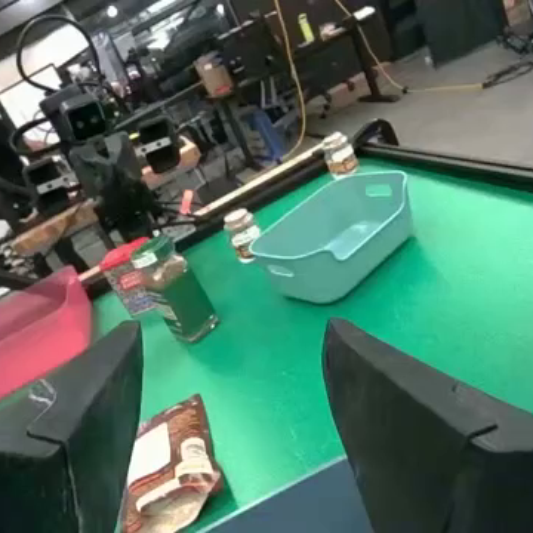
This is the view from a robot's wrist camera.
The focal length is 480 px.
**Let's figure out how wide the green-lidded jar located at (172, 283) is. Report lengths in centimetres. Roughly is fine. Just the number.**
5

